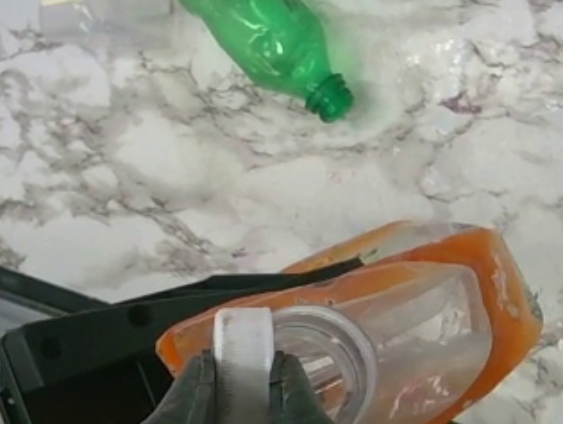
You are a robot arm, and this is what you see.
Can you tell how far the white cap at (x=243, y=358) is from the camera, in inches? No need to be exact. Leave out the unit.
6
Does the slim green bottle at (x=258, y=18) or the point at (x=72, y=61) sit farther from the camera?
point at (x=72, y=61)
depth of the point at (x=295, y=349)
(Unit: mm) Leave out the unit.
174
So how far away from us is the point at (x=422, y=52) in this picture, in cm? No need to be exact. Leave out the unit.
47
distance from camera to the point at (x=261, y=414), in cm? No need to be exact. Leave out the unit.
14
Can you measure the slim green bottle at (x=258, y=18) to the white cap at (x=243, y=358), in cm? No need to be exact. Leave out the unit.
36
